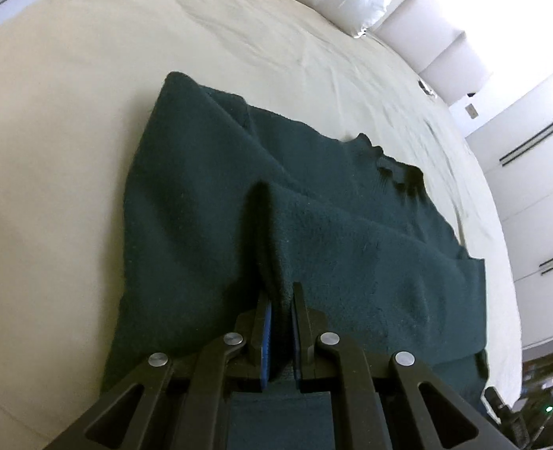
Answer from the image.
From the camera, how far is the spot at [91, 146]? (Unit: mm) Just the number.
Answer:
106
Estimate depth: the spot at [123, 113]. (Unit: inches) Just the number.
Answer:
4.9
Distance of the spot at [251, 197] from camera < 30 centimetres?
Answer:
Yes
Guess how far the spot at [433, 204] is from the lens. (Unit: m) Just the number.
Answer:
0.314
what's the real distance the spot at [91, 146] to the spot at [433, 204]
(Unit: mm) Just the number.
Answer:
400
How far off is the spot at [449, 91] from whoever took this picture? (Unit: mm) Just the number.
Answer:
1398
